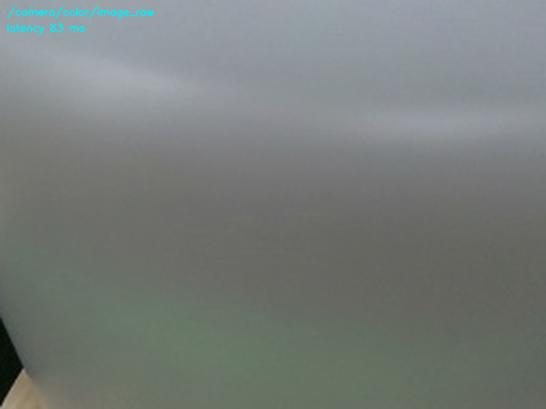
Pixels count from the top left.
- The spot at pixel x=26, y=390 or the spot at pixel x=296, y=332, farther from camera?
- the spot at pixel x=26, y=390
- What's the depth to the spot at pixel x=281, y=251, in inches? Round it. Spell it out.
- two inches
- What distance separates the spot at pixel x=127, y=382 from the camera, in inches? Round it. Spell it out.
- two inches
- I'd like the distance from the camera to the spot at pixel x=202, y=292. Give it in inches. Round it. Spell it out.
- two inches
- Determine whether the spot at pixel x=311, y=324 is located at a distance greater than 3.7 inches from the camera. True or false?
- false
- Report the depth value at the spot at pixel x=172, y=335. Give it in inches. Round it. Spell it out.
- two inches
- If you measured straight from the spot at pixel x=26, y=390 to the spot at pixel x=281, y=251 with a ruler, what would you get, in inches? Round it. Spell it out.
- nine inches
